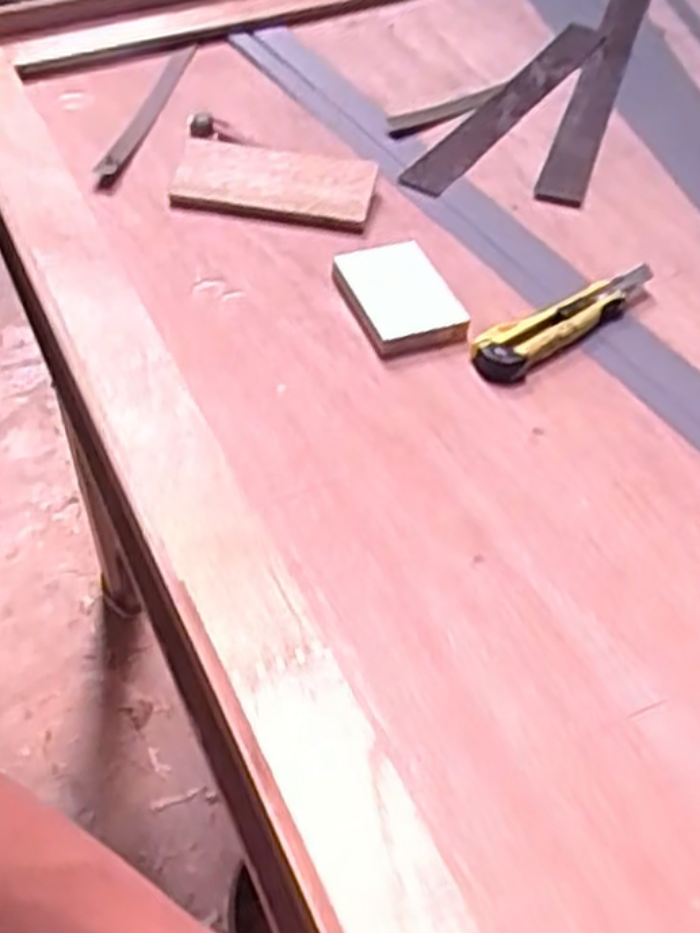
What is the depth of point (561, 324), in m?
0.794
